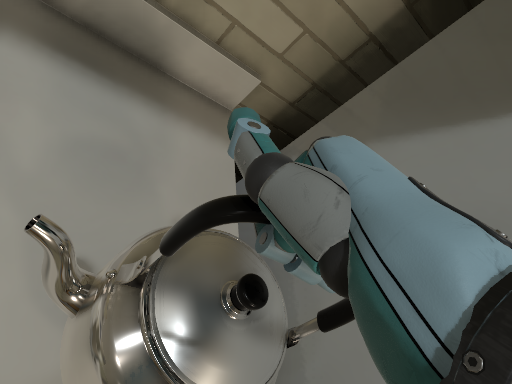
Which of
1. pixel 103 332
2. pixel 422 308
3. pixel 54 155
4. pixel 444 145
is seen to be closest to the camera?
pixel 422 308

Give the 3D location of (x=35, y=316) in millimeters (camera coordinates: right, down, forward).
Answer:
(-203, 114, 298)

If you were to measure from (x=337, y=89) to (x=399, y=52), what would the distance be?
12.9 centimetres

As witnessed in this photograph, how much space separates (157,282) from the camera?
7.45 inches

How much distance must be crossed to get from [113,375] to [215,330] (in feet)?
0.19

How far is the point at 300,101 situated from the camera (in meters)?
0.69

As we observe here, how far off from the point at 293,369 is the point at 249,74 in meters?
0.50

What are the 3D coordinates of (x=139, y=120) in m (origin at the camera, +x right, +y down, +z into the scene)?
(-0.177, -0.108, 0.491)

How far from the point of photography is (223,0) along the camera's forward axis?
0.51m

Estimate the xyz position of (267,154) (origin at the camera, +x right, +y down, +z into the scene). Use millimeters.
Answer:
(4, -15, 126)

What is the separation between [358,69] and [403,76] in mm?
166

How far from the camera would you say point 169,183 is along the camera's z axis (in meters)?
0.47

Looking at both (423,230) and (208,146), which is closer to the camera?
(423,230)

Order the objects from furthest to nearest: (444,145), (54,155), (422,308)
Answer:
(444,145) > (54,155) > (422,308)

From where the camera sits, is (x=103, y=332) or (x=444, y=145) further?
(x=444, y=145)

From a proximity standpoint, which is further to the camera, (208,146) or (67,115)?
(208,146)

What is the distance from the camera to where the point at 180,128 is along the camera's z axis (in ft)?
1.79

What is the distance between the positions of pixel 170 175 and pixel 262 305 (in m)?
0.33

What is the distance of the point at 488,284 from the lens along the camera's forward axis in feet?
0.22

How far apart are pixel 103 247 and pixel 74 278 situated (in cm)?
17.4

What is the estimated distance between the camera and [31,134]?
37.1cm

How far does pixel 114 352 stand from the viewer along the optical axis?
175 mm

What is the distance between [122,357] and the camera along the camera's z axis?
174 millimetres
